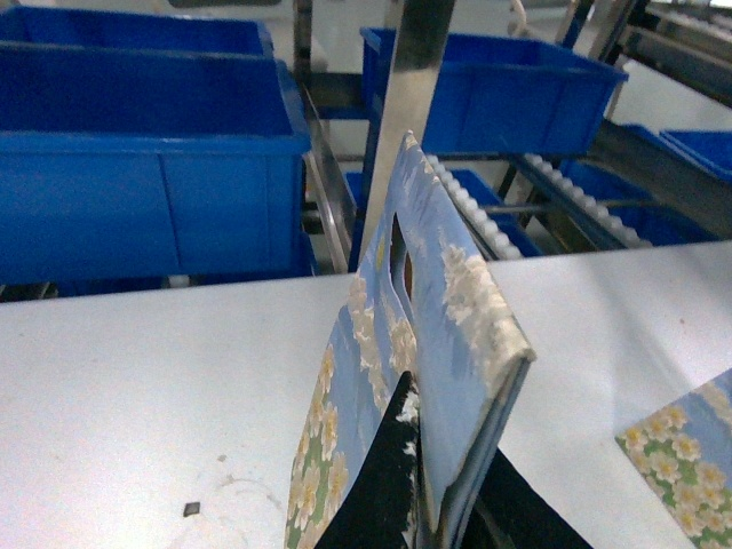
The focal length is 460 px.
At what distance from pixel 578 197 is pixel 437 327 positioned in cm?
82.8

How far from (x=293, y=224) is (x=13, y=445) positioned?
31.1cm

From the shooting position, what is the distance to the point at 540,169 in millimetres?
897

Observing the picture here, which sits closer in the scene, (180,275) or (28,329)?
(28,329)

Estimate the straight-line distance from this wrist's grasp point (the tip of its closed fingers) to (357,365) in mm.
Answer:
57

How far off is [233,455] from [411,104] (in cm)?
30.4

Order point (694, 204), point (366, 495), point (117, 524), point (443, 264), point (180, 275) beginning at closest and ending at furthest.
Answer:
point (366, 495)
point (443, 264)
point (117, 524)
point (180, 275)
point (694, 204)

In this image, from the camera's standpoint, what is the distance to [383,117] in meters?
0.363

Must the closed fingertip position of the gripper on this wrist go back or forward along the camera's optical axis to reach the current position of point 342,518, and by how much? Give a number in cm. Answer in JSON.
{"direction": "back", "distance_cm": 3.9}

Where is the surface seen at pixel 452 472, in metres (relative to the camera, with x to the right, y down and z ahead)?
(0.011, 0.029, 0.070)

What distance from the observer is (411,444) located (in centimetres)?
7.3

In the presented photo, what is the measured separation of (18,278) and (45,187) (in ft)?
0.382

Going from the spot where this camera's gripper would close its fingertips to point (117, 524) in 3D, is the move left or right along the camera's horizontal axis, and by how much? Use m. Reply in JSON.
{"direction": "left", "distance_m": 0.185}

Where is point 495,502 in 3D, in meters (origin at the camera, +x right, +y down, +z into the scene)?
(0.017, 0.030, 0.064)

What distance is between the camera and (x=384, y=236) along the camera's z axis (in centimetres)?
15.1

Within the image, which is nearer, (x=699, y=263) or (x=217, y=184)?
(x=217, y=184)

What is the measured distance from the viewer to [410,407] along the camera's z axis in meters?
0.081

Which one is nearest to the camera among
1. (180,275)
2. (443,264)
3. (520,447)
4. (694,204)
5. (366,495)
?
(366,495)

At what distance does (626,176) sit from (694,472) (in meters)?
0.726

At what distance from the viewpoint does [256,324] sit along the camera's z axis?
0.433 metres

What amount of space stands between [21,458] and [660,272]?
668mm

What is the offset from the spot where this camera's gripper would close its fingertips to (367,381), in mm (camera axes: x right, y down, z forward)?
(-12, 7, 40)

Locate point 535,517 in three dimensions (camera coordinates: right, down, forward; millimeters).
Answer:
(22, 32, 63)

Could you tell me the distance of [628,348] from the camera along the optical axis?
484 millimetres

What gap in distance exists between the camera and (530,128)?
0.898 m

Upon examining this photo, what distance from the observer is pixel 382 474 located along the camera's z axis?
0.223ft

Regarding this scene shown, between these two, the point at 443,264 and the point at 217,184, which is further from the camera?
the point at 217,184
